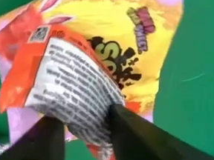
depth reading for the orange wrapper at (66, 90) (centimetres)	8.8
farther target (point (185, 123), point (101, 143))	point (185, 123)
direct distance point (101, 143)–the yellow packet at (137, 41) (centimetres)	4.6
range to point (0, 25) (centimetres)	9.0
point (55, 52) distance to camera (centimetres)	8.6
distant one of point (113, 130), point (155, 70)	point (155, 70)
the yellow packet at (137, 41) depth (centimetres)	10.6
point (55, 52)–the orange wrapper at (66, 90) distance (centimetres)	1.4
